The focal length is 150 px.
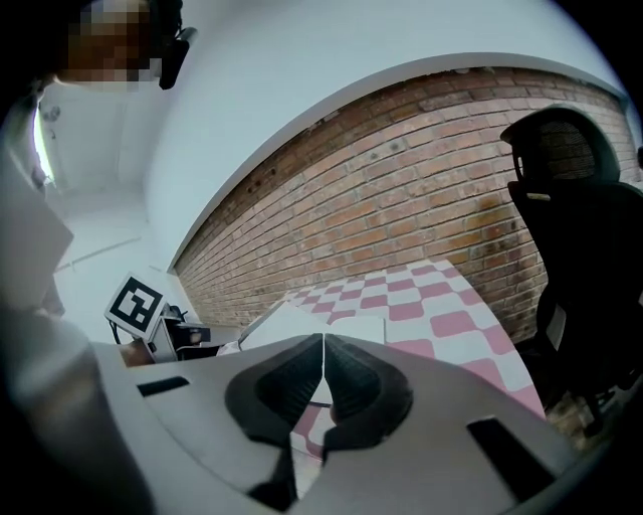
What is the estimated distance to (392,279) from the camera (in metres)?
0.520

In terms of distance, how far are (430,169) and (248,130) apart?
762mm

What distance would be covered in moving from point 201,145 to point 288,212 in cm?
75.3

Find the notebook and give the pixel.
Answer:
[292, 327]

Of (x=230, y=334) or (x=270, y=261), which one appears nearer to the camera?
(x=230, y=334)

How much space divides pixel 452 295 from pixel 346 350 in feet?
1.232

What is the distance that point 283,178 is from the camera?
669 mm

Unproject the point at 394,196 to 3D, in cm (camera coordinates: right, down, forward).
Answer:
(26.5, -23.2, 51.8)

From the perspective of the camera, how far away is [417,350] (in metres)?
0.222

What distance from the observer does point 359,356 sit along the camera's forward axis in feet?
0.237

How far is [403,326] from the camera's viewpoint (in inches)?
11.59

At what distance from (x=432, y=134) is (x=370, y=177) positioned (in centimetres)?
29.2

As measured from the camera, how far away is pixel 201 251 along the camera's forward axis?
121.9 centimetres

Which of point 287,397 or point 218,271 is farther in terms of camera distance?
point 218,271

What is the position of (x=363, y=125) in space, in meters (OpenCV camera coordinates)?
(0.153, -0.515, 0.466)

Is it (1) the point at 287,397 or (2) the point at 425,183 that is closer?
(1) the point at 287,397

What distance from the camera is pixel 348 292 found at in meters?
0.566

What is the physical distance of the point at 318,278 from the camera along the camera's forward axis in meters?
0.763
